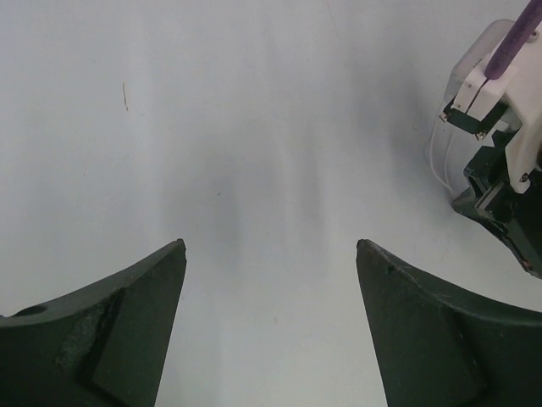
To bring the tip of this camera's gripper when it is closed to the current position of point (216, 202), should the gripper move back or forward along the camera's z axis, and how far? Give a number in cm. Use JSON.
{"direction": "forward", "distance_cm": 15.4}

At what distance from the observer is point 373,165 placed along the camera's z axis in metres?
0.304

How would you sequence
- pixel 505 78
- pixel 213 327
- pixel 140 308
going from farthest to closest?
pixel 213 327 > pixel 505 78 > pixel 140 308

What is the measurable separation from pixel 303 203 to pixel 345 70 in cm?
12.9

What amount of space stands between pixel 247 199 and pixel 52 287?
0.647 feet

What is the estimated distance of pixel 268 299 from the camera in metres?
0.301

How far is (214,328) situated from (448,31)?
35.3 centimetres

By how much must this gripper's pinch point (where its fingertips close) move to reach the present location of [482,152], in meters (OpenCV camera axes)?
(0.129, -0.049, 0.048)

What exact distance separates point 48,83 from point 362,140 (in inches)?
11.69

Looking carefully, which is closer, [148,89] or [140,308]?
[140,308]

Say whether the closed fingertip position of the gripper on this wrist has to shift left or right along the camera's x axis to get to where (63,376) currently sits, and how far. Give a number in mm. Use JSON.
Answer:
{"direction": "left", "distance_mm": 39}

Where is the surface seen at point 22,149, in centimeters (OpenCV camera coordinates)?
(-23.2, -5.0, 30.3)

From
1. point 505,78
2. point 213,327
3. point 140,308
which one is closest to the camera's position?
point 140,308

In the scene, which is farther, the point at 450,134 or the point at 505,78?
the point at 450,134

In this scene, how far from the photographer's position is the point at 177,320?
30.0cm

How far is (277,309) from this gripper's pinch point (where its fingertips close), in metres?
0.171

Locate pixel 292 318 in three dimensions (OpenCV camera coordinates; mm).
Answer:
(19, 104, 301)

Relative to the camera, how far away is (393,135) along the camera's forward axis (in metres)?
0.305

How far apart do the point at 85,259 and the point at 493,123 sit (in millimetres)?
328

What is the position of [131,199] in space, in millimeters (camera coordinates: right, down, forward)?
(-130, -4, 303)

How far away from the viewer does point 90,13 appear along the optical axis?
1.007ft

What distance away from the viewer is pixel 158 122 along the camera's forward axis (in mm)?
305

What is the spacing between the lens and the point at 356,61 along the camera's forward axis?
12.07 inches

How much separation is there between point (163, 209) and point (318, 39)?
0.701 ft

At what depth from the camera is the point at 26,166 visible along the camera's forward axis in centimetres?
30.3

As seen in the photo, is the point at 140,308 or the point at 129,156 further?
the point at 129,156

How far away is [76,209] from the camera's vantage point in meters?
0.302
